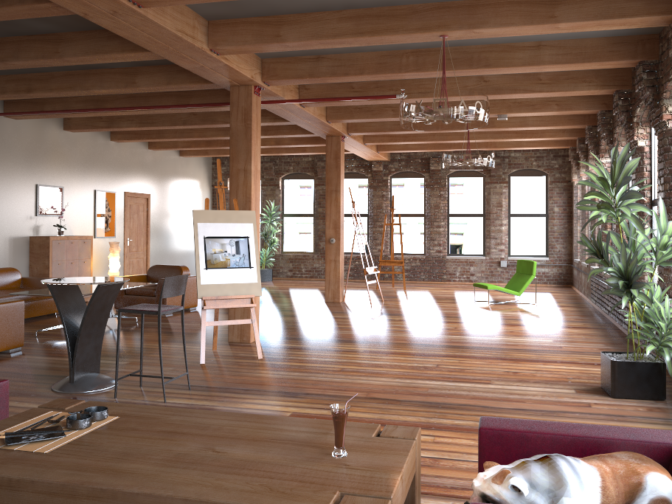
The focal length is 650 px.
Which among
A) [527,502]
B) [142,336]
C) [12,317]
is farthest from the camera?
[12,317]

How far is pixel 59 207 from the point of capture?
38.4 feet

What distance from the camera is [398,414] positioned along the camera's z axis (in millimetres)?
4912

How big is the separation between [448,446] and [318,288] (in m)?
10.8

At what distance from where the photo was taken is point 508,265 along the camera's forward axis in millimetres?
16013

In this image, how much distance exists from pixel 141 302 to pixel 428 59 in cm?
603

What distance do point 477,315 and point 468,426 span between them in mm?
5986

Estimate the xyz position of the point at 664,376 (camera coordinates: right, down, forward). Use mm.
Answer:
(2648, 1001, 5325)

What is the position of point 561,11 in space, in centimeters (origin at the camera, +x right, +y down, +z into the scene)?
(192, -204, 545)

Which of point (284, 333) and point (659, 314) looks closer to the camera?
point (659, 314)

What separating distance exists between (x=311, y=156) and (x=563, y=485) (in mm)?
15424

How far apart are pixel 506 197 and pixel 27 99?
10.8 meters

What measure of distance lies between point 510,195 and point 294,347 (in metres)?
10.1

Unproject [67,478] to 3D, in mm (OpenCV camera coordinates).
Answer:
(-883, 743, 2189)

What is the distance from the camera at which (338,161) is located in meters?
12.0

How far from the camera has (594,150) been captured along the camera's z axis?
36.6 feet

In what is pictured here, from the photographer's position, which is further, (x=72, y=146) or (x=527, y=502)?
(x=72, y=146)

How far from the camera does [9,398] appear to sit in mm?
5307

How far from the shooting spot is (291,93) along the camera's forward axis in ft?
28.8

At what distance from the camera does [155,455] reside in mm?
2408

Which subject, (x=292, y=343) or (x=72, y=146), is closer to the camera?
(x=292, y=343)

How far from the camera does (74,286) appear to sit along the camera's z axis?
5855 mm

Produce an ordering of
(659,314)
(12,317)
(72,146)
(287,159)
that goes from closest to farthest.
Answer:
(659,314)
(12,317)
(72,146)
(287,159)
